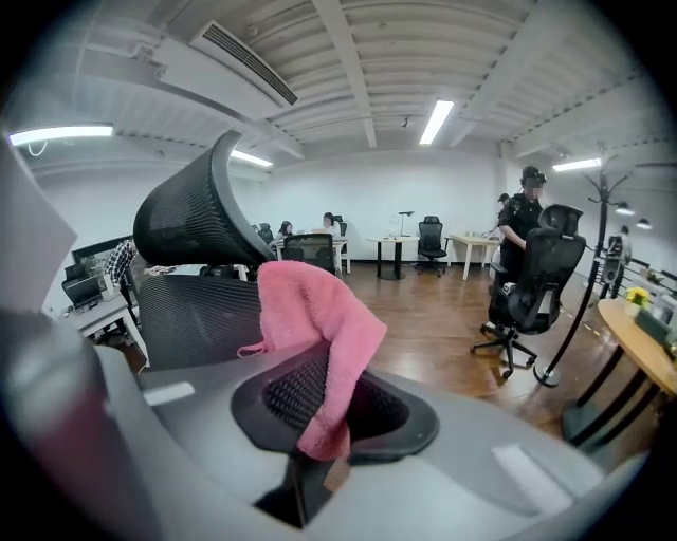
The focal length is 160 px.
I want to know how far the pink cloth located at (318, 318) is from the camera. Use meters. 0.104 m
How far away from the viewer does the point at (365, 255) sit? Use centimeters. 365.1 cm
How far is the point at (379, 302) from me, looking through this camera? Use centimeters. 209.1 cm
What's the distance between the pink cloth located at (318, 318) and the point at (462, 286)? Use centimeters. 298.4 cm
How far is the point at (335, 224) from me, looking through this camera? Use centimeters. 322.0 cm
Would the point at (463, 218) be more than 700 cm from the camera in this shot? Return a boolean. false
